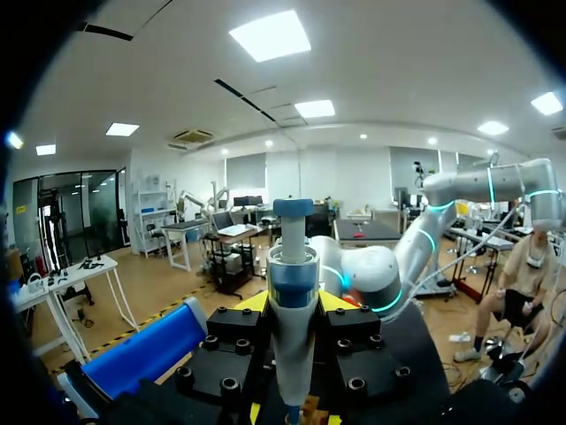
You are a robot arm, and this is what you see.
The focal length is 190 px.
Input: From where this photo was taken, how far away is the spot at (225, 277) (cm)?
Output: around 233.4 centimeters
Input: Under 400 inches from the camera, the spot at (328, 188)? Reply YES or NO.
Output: YES
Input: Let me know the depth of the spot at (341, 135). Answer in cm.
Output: around 406.0 centimeters
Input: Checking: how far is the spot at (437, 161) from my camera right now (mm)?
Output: around 4109 millimeters
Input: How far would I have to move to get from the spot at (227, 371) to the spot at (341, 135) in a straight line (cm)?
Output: around 467.7 centimeters
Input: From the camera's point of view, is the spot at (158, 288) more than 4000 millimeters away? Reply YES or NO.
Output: NO
